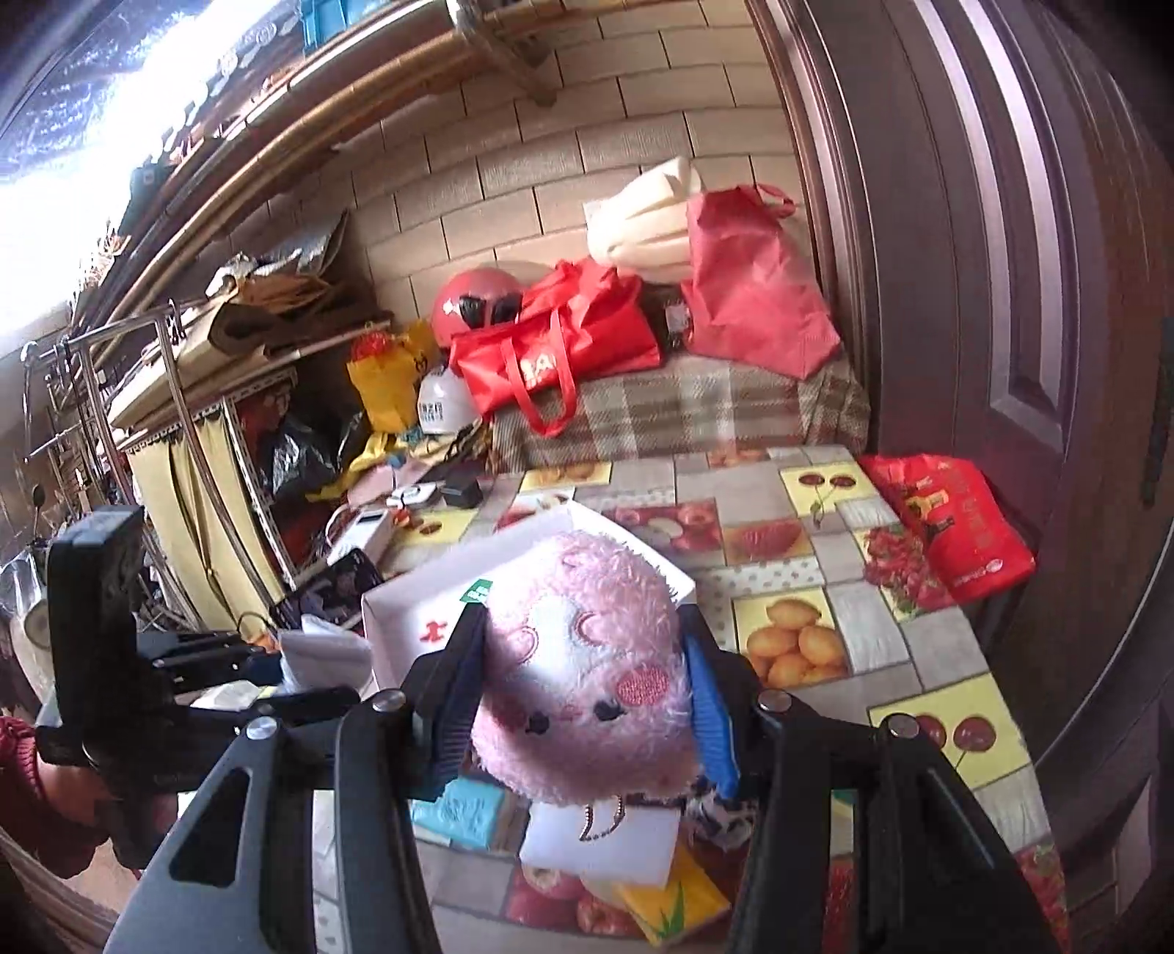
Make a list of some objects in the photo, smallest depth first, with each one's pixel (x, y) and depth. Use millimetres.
- white rectangular card: [640, 850], 198 mm
- white cardboard box: [412, 615], 509 mm
- red plastic bag: [751, 296], 668 mm
- red tote bag: [583, 321], 759 mm
- red helmet: [479, 298], 904 mm
- yellow bag: [387, 372], 986 mm
- white helmet: [445, 405], 1005 mm
- yellow bag: [378, 446], 1068 mm

